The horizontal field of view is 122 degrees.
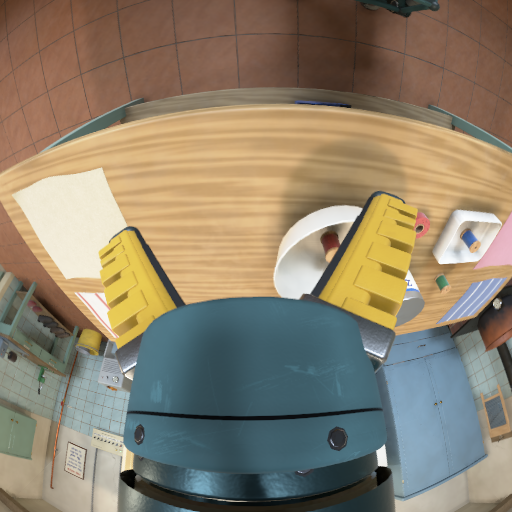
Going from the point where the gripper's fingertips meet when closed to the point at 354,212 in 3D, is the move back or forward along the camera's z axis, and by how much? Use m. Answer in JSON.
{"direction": "forward", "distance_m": 0.166}

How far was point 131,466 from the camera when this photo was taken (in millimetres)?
1263

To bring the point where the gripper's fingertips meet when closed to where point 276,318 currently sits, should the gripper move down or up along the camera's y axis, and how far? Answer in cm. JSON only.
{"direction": "down", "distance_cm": 2.4}

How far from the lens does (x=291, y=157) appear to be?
0.297 meters

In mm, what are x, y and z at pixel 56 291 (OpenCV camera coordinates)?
(-2122, 378, 1915)

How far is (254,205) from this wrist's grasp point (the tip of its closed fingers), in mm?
242

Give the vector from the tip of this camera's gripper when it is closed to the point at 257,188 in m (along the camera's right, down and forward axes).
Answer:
(0.004, -0.083, 0.213)

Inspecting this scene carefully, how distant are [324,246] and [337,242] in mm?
22

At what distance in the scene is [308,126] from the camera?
0.870 feet

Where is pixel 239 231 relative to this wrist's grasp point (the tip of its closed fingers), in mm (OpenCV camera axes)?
(-25, -27, 270)

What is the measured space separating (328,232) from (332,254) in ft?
0.137

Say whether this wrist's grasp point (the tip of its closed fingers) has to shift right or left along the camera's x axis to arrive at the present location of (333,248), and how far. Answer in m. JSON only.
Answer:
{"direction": "right", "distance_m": 0.120}

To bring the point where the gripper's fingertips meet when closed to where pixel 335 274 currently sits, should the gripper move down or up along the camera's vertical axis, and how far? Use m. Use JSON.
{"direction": "down", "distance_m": 0.018}

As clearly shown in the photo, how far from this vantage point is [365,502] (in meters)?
0.021

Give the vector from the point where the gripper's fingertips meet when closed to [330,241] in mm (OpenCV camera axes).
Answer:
(120, -10, 249)

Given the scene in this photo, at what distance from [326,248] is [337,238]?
29mm

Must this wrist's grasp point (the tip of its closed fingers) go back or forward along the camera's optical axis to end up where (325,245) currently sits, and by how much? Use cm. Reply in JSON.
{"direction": "forward", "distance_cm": 25.4}

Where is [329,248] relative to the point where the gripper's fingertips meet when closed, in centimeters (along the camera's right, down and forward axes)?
(11.6, 0.1, 24.3)

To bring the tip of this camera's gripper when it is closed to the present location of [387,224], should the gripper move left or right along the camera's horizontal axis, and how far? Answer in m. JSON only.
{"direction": "right", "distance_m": 0.051}

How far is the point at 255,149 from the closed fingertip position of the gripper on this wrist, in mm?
212
